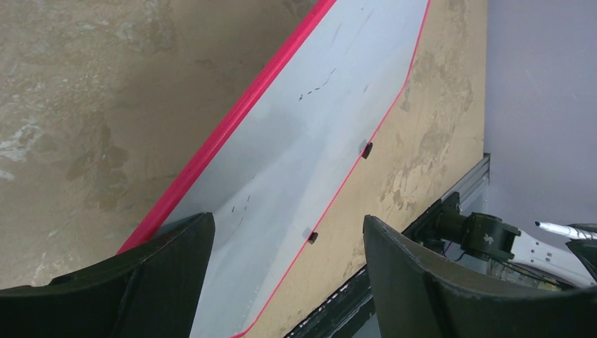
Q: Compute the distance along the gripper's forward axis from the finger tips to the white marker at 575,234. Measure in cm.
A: 5.7 cm
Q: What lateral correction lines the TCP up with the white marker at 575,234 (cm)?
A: right 25.6 cm
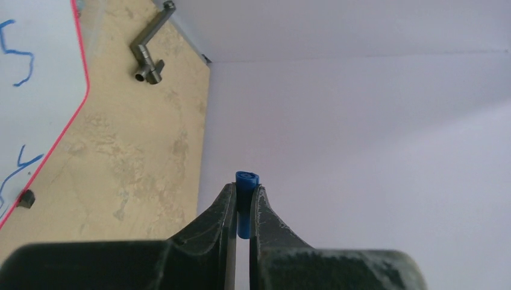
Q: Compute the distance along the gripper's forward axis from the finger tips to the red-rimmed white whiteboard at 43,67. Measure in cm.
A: 14.6 cm
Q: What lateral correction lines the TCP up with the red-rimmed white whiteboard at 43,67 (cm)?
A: left 20.4 cm
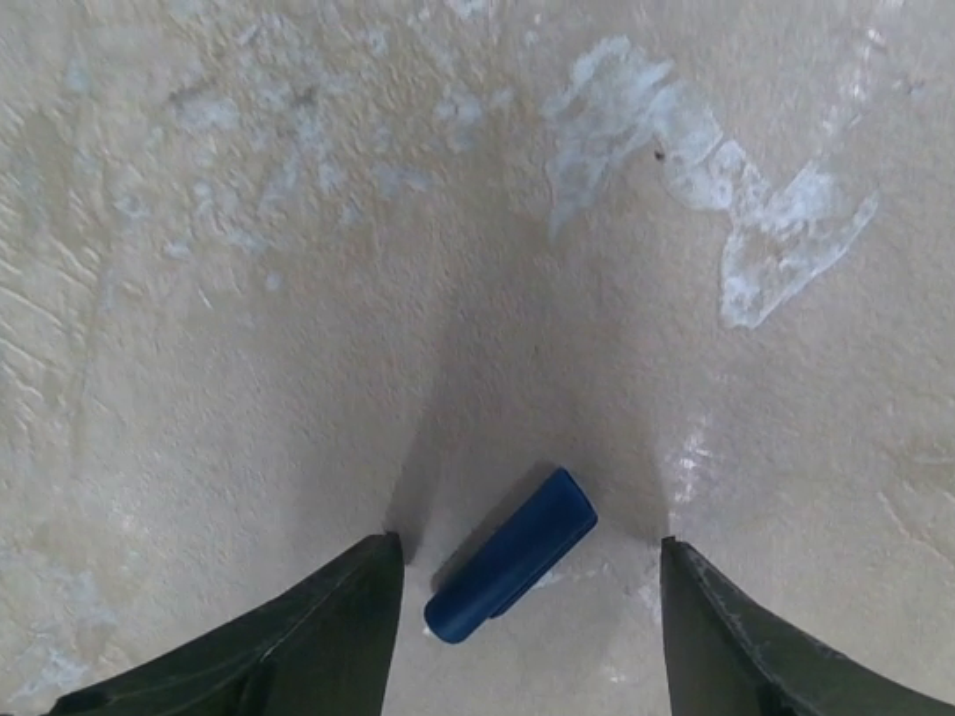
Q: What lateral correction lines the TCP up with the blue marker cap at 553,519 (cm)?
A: right 0.5 cm
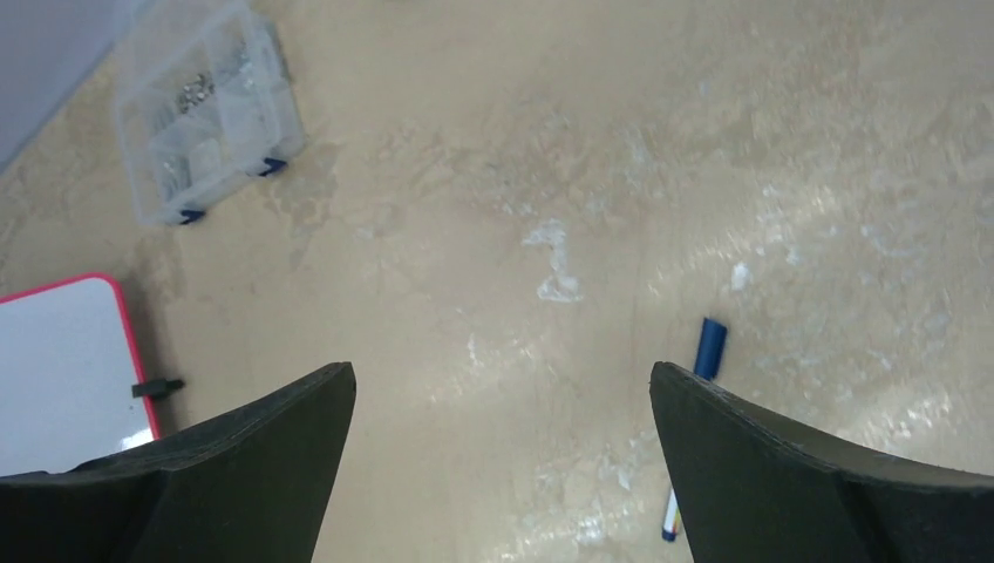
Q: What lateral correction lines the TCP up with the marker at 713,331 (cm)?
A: right 12.4 cm
